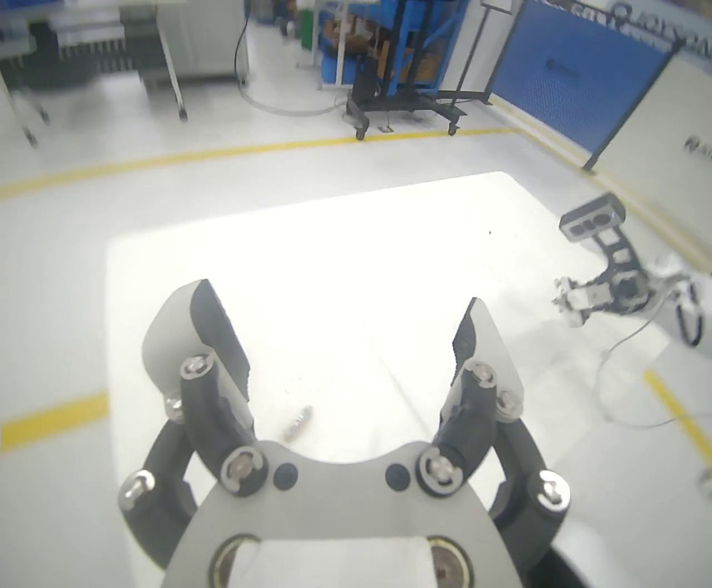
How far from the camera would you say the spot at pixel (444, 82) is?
I'd say 267.9 cm.

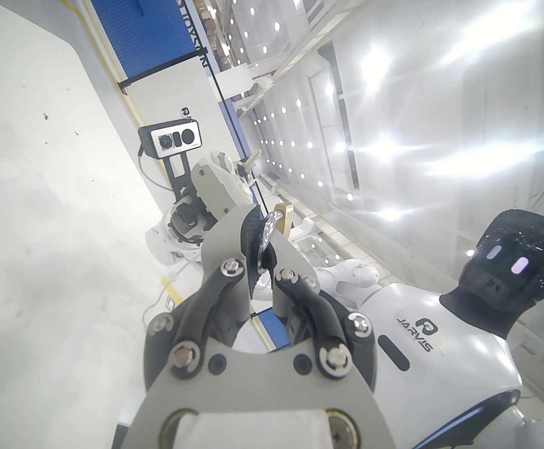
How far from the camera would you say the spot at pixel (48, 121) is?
I'd say 31.2 cm.

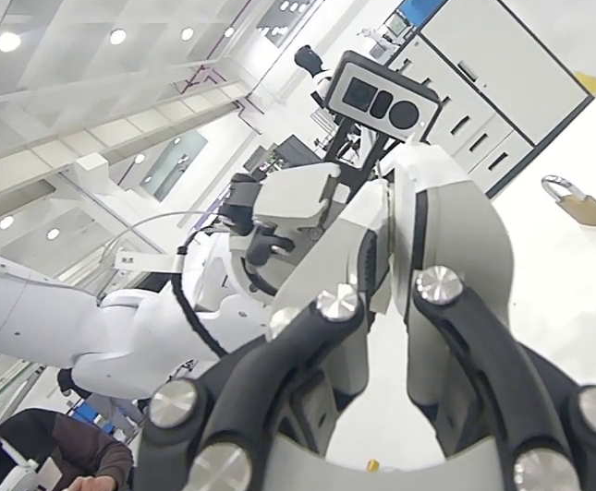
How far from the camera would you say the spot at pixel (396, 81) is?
I'd say 24.4 cm.

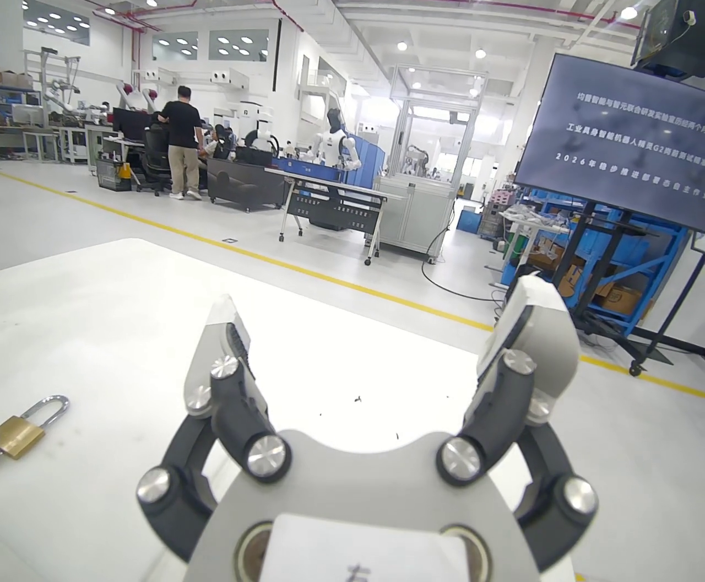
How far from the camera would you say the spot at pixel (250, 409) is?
I'd say 7.1 cm.

